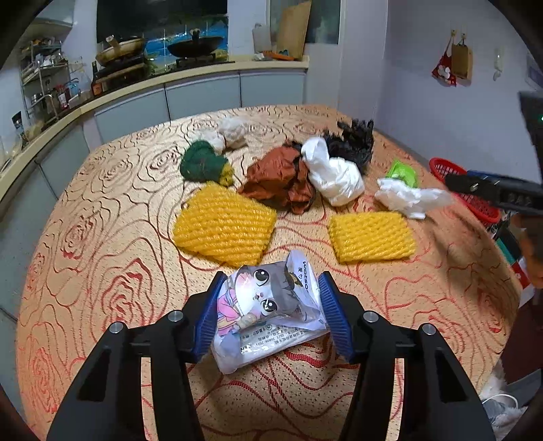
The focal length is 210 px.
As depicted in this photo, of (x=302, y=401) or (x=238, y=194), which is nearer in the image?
(x=302, y=401)

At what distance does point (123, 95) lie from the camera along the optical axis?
2.016 feet

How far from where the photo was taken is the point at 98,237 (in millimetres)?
175

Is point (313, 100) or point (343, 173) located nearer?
point (343, 173)

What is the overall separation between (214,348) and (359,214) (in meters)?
0.159

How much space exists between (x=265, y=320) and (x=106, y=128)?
1.077 metres

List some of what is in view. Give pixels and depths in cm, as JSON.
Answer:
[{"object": "rose-patterned table", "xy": [102, 271], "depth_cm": 14.7}, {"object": "green-yellow sponge cloth", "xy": [204, 163], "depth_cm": 22.2}, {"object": "cartoon-cat wrapper", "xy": [268, 305], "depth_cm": 9.1}, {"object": "brown bag", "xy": [282, 176], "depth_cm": 17.5}, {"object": "kitchen counter", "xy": [134, 89], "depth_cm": 62.5}]

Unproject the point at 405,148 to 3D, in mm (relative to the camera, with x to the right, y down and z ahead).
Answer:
(1469, -847, 1837)

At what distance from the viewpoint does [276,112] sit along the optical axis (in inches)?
16.95

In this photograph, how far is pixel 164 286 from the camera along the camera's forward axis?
0.144 meters

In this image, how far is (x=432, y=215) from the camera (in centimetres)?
20.7

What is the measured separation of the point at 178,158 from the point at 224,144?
76 mm

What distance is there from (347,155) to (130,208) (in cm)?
27.6

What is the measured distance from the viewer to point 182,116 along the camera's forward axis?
833mm

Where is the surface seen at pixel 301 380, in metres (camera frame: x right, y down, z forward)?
(0.019, 0.095, 0.102)

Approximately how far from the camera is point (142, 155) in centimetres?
29.9

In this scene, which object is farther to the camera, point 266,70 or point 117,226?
point 266,70

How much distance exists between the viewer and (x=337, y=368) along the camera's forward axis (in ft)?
0.347
